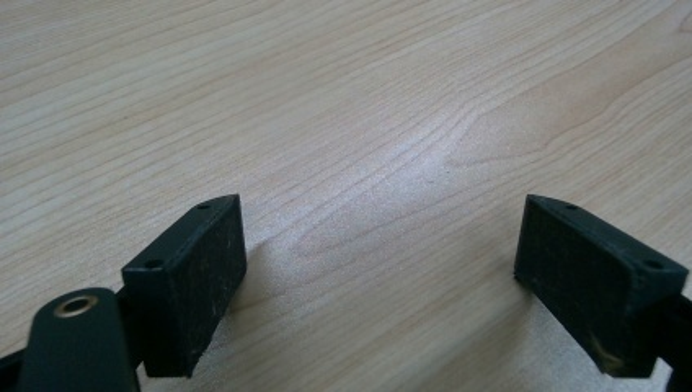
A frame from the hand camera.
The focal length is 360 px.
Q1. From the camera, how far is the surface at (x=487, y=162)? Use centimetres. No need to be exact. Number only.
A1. 12

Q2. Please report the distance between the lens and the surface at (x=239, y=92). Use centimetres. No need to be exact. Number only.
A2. 14

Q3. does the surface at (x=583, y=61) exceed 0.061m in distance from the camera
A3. Yes.

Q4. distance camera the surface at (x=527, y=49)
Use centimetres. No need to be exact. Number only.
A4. 15

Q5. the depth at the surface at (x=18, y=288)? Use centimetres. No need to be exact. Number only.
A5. 10

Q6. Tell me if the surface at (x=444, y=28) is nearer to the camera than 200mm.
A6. Yes.

